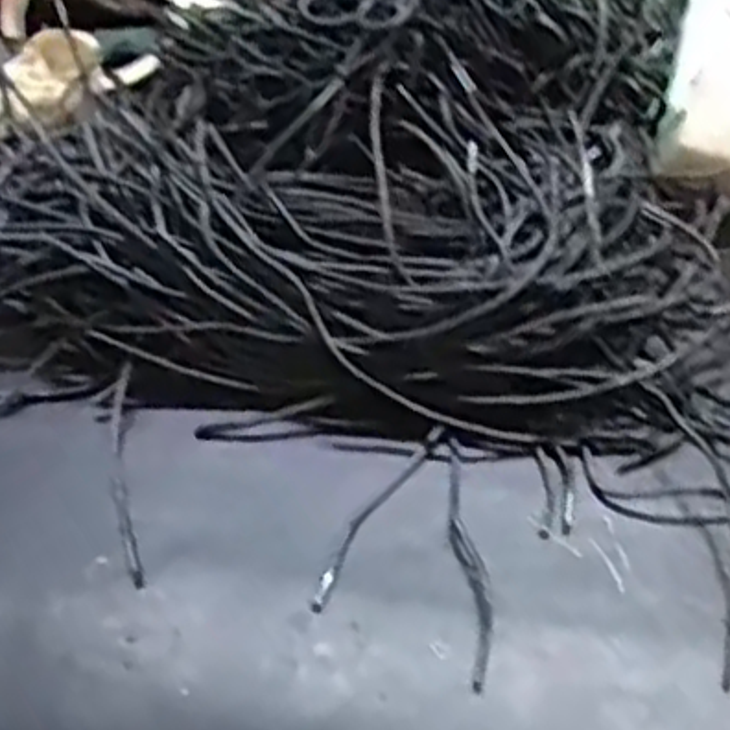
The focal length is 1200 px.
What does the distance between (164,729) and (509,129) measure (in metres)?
0.273

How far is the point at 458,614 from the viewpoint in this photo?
383 mm

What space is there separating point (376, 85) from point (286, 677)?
24.4 centimetres

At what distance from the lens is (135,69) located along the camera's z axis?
600 mm

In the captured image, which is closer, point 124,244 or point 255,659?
point 255,659

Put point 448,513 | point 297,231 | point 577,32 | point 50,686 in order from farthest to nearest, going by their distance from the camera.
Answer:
point 577,32
point 297,231
point 448,513
point 50,686

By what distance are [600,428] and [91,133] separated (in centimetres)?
22.9

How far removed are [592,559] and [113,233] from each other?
0.693 ft

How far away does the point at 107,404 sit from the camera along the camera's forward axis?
44.1 cm

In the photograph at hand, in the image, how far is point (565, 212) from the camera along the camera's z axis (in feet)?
1.524

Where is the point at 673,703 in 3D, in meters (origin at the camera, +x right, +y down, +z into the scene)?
(0.095, 0.104, 0.361)

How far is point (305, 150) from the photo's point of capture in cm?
49.7

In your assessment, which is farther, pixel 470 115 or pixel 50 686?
pixel 470 115

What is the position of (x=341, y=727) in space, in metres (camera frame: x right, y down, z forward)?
(-0.007, 0.107, 0.351)

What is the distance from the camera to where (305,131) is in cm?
49.3

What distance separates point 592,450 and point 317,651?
0.133 meters

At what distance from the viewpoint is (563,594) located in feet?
1.287

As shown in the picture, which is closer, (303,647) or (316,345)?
(303,647)

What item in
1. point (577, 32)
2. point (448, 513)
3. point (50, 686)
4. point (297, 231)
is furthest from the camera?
point (577, 32)

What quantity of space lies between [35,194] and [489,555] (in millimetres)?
227

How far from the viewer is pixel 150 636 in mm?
378

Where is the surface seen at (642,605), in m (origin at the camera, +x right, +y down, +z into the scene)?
(0.091, 0.079, 0.390)

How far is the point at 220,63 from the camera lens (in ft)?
1.780
